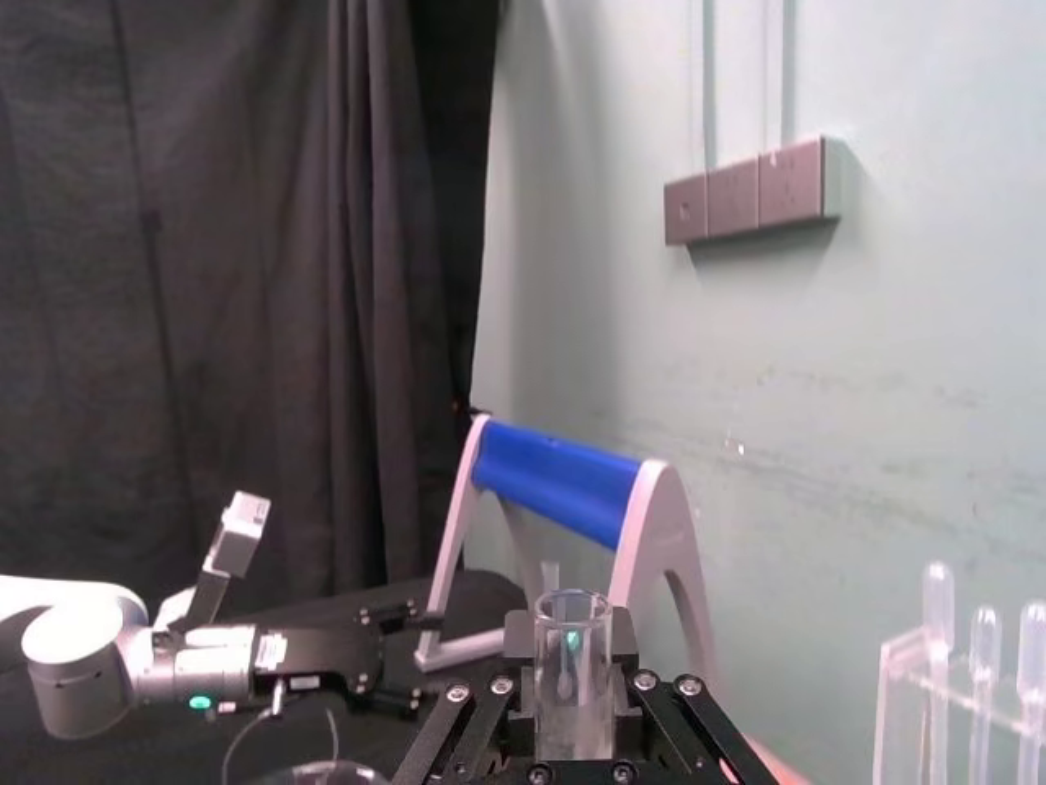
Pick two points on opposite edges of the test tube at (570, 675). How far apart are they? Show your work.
Actual size ≈ 1.7 cm
Edge pixels: (535, 675), (610, 675)
Size in the image = 610 − 535 = 75 px
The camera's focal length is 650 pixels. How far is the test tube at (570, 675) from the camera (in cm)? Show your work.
Distance from the camera = focal length × actual size ÷ size in the image = 650 × 1.7 ÷ 75 = 14.7 cm
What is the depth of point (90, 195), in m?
1.140
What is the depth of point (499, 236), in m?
1.452
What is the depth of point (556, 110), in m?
1.214
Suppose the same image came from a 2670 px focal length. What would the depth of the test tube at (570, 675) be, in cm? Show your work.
Distance from the camera = focal length × actual size ÷ size in the image = 2670 × 1.7 ÷ 75 = 60.5 cm
